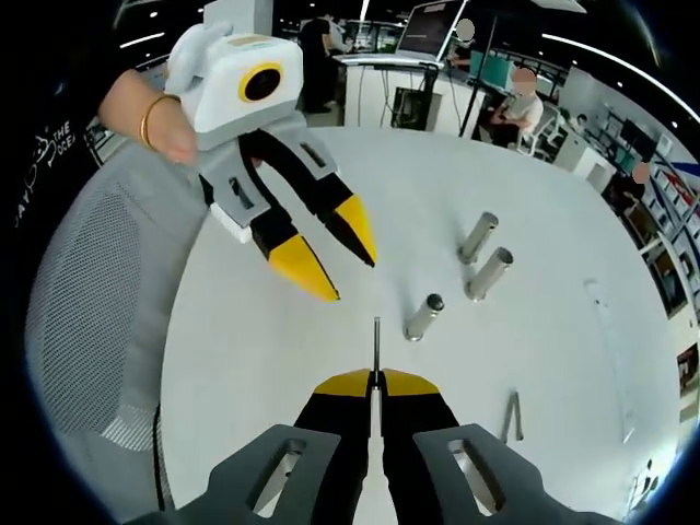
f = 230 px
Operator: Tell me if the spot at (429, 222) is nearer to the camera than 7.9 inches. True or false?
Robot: False
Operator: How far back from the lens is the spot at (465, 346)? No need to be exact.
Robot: Roughly 7 inches
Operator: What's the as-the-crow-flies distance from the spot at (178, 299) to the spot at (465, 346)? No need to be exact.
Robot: Roughly 12 inches
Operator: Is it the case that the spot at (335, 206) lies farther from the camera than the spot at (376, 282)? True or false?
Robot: False
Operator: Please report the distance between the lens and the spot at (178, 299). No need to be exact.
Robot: Roughly 8 inches
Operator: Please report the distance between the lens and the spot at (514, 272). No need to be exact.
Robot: Roughly 10 inches
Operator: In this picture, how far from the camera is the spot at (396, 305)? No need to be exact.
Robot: Roughly 8 inches
